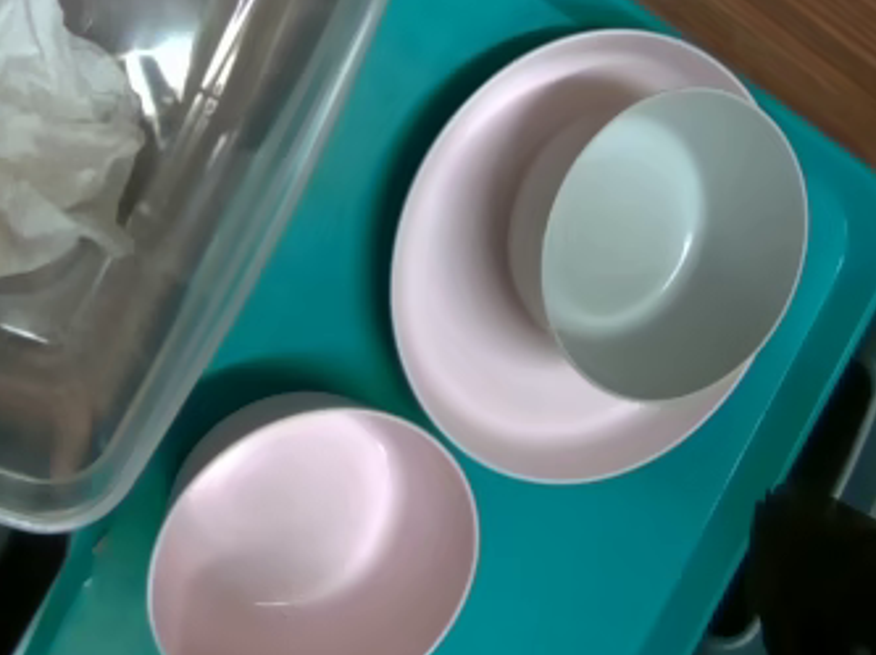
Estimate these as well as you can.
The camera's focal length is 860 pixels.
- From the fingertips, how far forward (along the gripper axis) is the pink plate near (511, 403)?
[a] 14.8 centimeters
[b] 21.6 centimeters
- b
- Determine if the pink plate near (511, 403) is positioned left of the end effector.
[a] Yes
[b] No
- b
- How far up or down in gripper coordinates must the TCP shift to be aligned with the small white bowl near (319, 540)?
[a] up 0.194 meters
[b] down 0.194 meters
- b
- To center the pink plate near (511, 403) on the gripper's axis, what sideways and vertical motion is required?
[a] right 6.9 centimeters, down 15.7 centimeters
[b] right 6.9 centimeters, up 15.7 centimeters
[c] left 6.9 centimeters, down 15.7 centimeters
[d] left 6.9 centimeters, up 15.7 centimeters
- a
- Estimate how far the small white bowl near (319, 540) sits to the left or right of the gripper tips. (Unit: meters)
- left 0.011 meters
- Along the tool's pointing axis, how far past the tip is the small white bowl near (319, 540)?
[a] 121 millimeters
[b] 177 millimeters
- b
